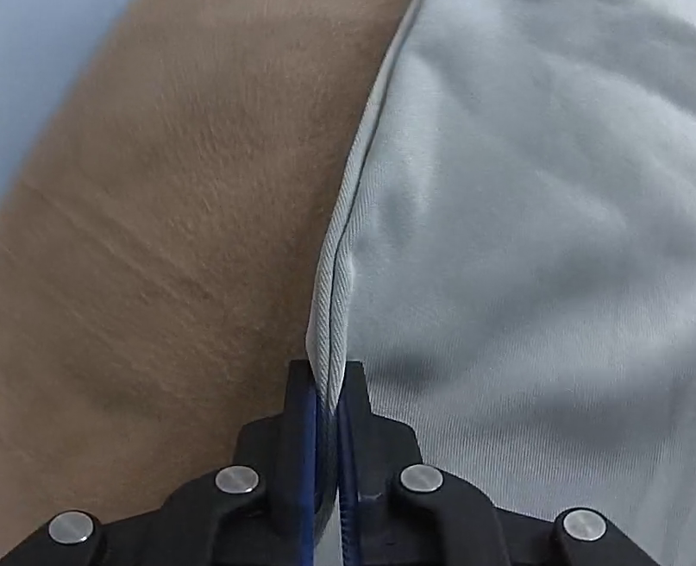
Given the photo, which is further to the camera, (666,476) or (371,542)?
(666,476)

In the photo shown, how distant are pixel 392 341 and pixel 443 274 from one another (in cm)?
2.1

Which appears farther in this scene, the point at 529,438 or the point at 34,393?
the point at 34,393

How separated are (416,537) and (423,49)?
13.3 cm

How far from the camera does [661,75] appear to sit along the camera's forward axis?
136mm

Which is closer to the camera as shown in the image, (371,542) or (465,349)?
(371,542)

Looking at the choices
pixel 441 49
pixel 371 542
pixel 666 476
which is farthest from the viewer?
pixel 441 49

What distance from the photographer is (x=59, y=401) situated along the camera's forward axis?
0.154m

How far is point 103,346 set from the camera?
152 mm

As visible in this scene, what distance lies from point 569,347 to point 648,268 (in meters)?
0.031

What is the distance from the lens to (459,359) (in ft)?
0.416

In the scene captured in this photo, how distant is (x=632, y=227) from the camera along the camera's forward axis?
127 mm

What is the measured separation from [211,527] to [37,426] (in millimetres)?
126

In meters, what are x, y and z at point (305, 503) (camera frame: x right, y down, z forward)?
(-0.006, 0.033, 0.075)

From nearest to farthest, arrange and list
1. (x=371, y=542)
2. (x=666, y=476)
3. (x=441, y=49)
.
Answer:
(x=371, y=542)
(x=666, y=476)
(x=441, y=49)

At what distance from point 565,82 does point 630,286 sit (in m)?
0.064

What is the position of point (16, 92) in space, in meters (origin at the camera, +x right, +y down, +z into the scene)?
(-0.175, -0.097, 0.228)

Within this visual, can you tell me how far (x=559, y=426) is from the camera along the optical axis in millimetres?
117

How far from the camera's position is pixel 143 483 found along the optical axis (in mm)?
140

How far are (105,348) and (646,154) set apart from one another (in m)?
0.170

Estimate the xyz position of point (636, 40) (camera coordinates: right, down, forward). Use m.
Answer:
(0.094, -0.074, 0.140)

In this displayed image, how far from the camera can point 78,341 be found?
155 millimetres

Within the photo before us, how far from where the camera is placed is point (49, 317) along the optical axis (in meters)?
0.161
